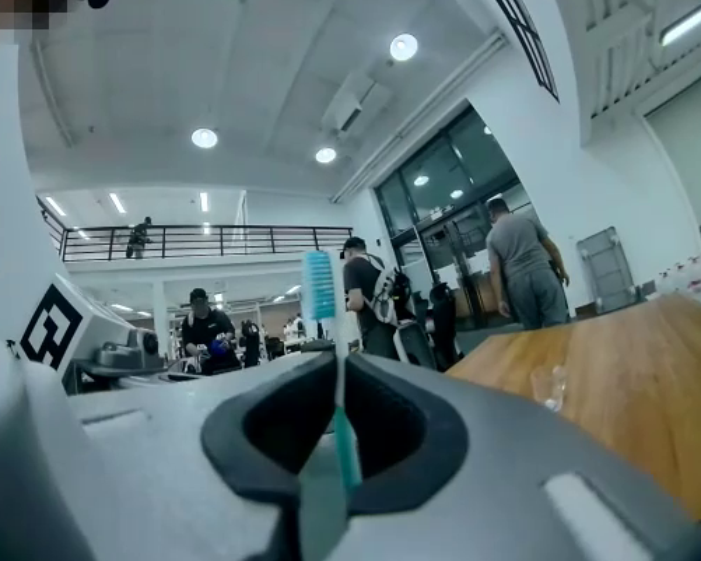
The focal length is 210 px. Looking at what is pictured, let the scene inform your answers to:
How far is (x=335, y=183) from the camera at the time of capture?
6.970 metres

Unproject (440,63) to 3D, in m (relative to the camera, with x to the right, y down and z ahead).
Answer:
(2.066, -4.653, 2.998)

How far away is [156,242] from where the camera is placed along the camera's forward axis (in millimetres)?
3916

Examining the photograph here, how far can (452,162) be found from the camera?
4.151 metres

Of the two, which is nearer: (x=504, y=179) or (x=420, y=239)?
(x=504, y=179)

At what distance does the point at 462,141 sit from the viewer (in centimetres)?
380.9

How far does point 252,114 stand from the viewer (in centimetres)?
391.9

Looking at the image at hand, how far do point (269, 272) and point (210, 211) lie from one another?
4302mm

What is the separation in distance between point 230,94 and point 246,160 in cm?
207.2

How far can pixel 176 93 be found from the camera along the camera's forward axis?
2.620m

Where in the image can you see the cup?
(550, 386)

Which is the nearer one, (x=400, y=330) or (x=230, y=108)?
(x=400, y=330)

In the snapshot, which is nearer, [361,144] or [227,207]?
[361,144]

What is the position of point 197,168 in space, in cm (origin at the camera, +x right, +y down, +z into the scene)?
(-419.7, -295.5, 444.7)

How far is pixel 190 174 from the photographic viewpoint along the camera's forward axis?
4366mm

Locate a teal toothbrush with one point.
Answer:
(319,287)

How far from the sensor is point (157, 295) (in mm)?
3457

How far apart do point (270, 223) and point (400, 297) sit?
5059 mm

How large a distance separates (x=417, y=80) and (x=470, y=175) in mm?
2677
